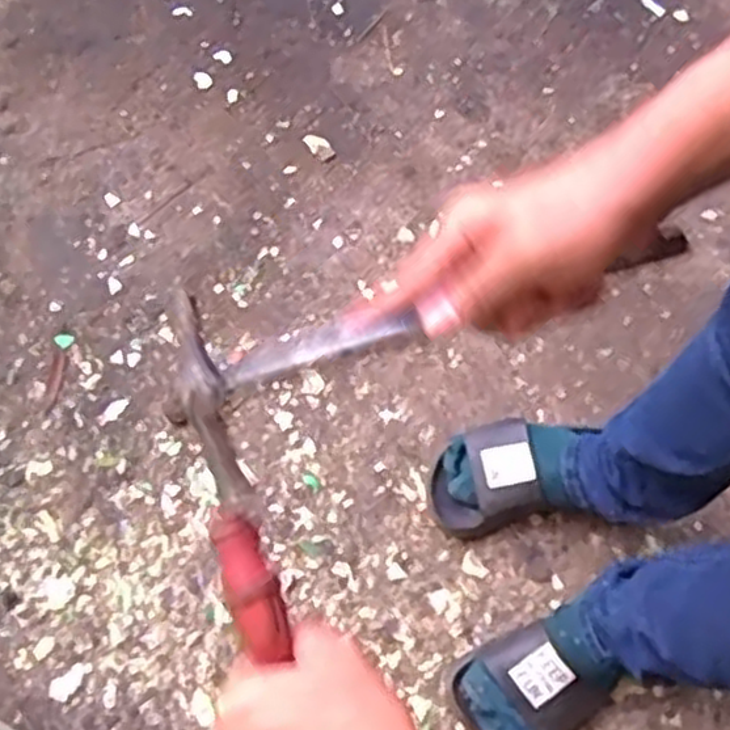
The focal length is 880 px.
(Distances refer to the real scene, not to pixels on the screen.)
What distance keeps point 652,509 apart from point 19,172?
88.5cm

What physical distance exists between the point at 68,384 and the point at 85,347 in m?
0.050

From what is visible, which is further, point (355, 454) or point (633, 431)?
point (355, 454)

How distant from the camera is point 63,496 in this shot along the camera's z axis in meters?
1.055

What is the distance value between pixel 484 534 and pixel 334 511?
0.171 m

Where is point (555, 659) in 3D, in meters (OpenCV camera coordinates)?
(0.189, 0.293, 0.983)

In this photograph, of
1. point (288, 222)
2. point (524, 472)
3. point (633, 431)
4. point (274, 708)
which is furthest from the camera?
point (288, 222)

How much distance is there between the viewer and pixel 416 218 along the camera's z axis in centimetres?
117.8

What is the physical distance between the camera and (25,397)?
1067 millimetres

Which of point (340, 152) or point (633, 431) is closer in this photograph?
point (633, 431)

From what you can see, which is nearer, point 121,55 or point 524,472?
point 524,472

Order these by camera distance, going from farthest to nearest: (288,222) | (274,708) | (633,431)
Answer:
(288,222), (633,431), (274,708)

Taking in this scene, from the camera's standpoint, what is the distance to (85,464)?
1.065 metres

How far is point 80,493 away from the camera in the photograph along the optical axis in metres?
1.058

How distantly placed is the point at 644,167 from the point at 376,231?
796mm

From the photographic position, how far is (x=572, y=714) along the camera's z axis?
0.984 m

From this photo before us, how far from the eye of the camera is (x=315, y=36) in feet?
4.142

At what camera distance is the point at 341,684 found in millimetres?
385

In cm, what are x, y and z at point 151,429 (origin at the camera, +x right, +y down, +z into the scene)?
(-26.3, 7.6, 108.5)

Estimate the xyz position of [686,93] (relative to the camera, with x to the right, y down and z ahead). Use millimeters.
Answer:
(141, -121, 391)

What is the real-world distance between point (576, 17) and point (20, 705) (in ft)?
3.841

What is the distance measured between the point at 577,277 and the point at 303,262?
2.519 ft

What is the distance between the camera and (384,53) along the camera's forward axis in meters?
1.263
